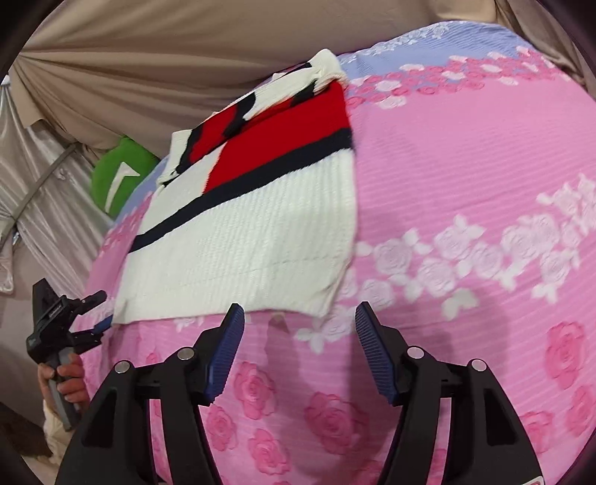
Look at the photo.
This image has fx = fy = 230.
Q: distance between the green cushion at x=119, y=179 and pixel x=244, y=129? No need to be exact.
=> approximately 28 inches
Is the green cushion at x=119, y=179 or pixel x=160, y=88 the nearer one?
=> pixel x=160, y=88
Let me know the depth of pixel x=367, y=366. No need to be exact.
=> approximately 4 inches
Estimate the camera's range to pixel x=127, y=396. No need to be exact.
=> approximately 2 inches
I want the depth gap: how far behind pixel x=450, y=193 is pixel x=244, y=129? No need to be exact.
=> approximately 9 inches
Quick one: how much further out is pixel x=233, y=112 than pixel x=408, y=233? No need to be exact.
=> approximately 10 inches
How long would a straight line from pixel x=233, y=112 to pixel x=408, y=233 be? No need to be exact.
=> approximately 17 inches
